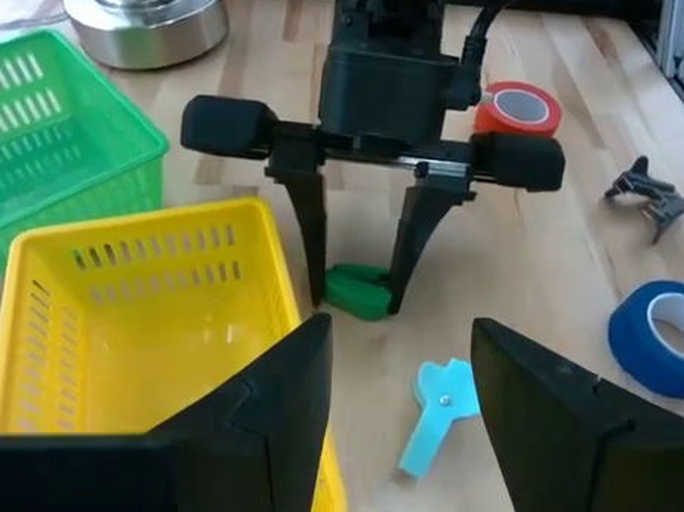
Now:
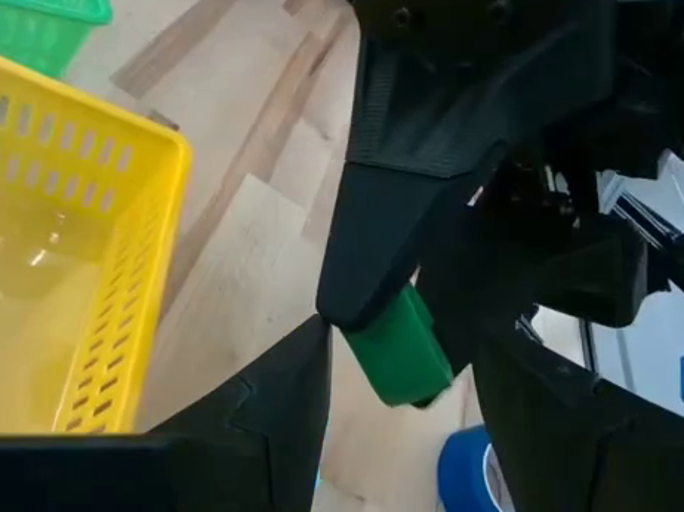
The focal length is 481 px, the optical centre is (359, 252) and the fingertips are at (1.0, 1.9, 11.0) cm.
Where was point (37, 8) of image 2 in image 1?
[124, 169]
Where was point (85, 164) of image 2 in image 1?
[208, 254]
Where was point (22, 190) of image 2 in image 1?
[182, 293]
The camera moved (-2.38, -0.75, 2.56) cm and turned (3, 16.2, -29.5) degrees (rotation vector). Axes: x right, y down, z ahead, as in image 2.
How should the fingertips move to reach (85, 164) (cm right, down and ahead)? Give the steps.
Match in image 1: (208, 254)
Lens distortion: small, but the parallax is too slight for a reliable depth
Estimated depth ≈ 18.7 cm
Right of the camera = (x − centre x) × depth / focal length = (85 − 359) × 18.7 / 481 = -10.7 cm
Down from the camera = (y − centre y) × depth / focal length = (164 − 252) × 18.7 / 481 = -3.4 cm
Offset = (right, down, depth) − fingertips = (-10.7, -3.4, 18.7) − (1.0, 1.9, 11.0) = (-11.7, -5.3, 7.7) cm
Between the fingers? no
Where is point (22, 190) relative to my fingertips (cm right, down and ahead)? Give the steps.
Match in image 1: (182, 293)
Lens distortion: small, but the parallax is too slight for a reliable depth
Estimated depth ≈ 19.3 cm
Right of the camera ≈ -13.7 cm
Down from the camera ≈ -2.5 cm
Offset = (right, down, depth) − fingertips = (-13.7, -2.5, 19.3) − (1.0, 1.9, 11.0) = (-14.7, -4.4, 8.3) cm
Between the fingers? no
